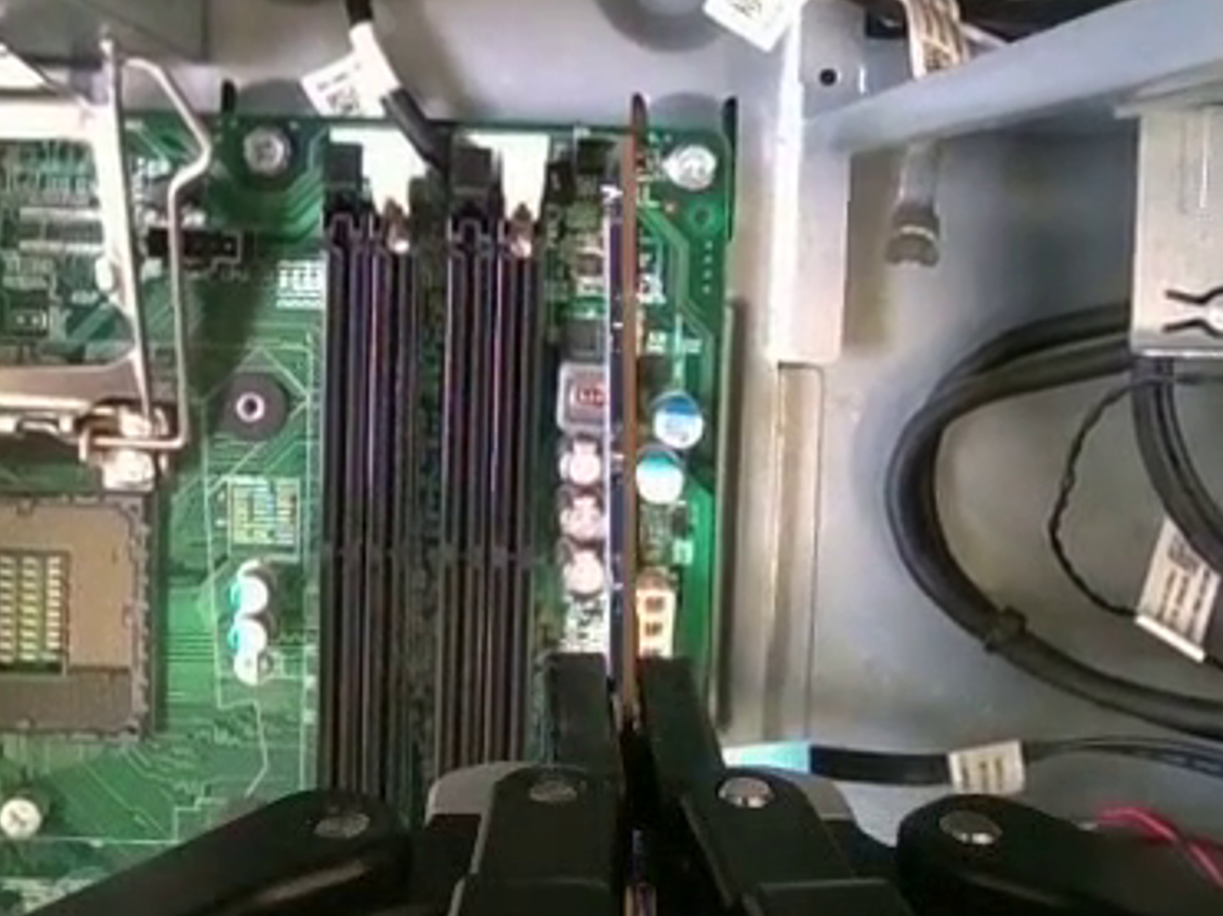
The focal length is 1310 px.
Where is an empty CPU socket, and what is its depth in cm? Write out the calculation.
Position in the image: (21, 627)
Edge pixels: (29, 499), (29, 729)
Apparent span = 729 - 499 = 230 px
True span ≈ 4.0 cm
Depth = focal length * true span / apparent span = 1310 * 4.0 / 230 = 22.8 cm
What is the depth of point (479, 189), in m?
0.206
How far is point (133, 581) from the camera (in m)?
0.223
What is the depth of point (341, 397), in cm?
21.9
